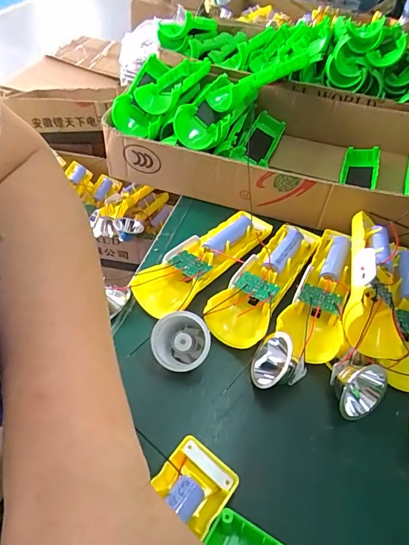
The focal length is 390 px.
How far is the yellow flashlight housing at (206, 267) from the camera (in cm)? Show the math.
Endpoints: (139, 305), (264, 221)
Real span: about 14.4 cm
Apparent span = sqrt((264 - 139)^2 + (305 - 221)^2) = 151 px
Depth = focal length * real span / apparent span = 390 * 14.4 / 151 = 37.2 cm
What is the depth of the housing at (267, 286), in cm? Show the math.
Endpoints: (294, 225), (224, 345)
Real span: about 12.7 cm
Apparent span = sqrt((294 - 224)^2 + (345 - 225)^2) = 139 px
Depth = focal length * real span / apparent span = 390 * 12.7 / 139 = 35.6 cm
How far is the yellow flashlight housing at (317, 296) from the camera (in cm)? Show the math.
Endpoints: (350, 247), (293, 353)
Real span: about 11.0 cm
Apparent span = sqrt((350 - 293)^2 + (353 - 247)^2) = 120 px
Depth = focal length * real span / apparent span = 390 * 11.0 / 120 = 35.8 cm
